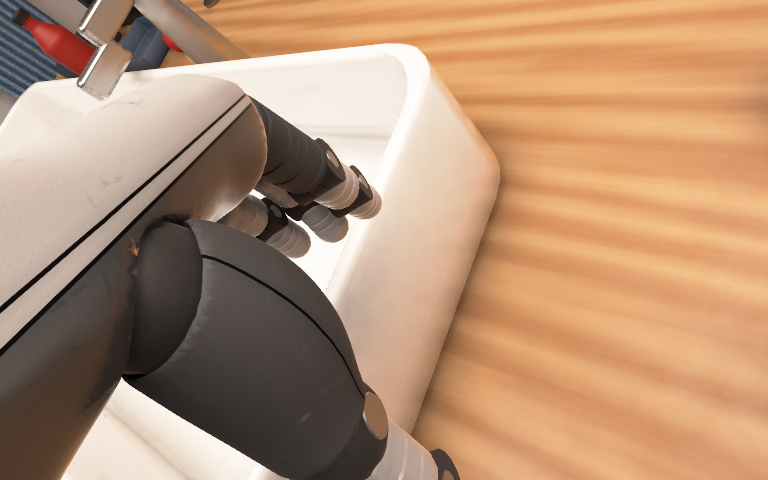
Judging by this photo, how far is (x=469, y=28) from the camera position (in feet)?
2.033

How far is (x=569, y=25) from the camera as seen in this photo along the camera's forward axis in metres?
0.538

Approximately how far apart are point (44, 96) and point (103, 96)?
46.4 centimetres

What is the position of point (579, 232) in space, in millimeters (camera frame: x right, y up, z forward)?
(169, 6, 440)

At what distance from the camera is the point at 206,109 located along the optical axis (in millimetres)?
134

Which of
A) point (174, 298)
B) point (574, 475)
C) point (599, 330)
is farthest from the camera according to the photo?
point (599, 330)

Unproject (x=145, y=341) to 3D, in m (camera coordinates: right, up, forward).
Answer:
(-0.044, -0.019, 0.094)

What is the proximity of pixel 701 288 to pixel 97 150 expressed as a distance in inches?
15.76

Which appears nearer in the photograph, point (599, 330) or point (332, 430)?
point (332, 430)

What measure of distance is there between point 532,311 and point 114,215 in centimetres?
39.0

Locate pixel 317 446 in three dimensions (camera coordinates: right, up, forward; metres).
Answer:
(-0.016, -0.049, 0.121)

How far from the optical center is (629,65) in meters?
0.480

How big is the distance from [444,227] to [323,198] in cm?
21.3

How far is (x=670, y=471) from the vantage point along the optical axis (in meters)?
0.339

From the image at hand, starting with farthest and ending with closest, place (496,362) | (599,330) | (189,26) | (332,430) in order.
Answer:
(189,26) → (496,362) → (599,330) → (332,430)

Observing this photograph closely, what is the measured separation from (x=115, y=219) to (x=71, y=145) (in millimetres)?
19

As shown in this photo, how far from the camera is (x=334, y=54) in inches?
18.29

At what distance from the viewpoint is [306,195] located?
0.738ft

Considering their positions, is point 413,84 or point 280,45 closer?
point 413,84

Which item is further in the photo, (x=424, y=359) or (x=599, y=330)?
(x=424, y=359)

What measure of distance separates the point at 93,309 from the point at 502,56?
56.6cm

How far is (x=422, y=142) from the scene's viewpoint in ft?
1.278

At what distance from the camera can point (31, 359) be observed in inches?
2.80
